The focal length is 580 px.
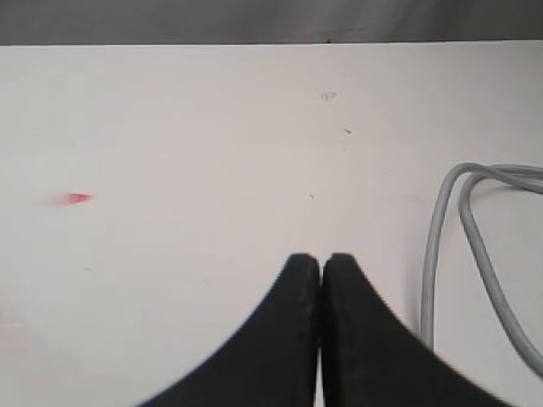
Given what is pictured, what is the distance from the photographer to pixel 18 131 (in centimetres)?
51.6

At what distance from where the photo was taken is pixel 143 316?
35.2 cm

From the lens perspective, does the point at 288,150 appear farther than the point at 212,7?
No

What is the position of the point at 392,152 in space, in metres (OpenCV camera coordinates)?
(0.101, -0.043, 0.479)

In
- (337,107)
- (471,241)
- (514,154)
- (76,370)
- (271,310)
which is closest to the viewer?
(271,310)

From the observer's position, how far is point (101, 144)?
1.636 ft

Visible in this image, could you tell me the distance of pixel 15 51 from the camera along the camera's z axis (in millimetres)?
648

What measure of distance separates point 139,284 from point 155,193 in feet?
0.299

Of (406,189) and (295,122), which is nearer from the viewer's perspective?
(406,189)

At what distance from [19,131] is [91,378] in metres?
0.276

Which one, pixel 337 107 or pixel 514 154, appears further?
pixel 337 107

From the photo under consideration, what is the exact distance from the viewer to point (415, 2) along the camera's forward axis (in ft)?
2.978

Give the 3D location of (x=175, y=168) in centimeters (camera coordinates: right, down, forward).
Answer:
(-7.6, -2.8, 46.8)

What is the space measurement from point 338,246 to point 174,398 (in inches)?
13.00

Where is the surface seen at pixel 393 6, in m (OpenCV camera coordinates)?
(0.196, -0.317, 0.911)

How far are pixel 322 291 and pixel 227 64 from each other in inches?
21.48

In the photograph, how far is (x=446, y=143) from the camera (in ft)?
1.596

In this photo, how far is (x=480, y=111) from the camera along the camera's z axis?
0.528 meters

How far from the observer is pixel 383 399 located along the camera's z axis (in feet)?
0.217

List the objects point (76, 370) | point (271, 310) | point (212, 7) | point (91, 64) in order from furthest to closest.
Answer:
1. point (212, 7)
2. point (91, 64)
3. point (76, 370)
4. point (271, 310)

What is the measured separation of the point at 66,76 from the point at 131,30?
349mm

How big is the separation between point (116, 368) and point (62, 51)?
1.434 feet

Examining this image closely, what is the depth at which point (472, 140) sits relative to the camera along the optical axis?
1.609 ft
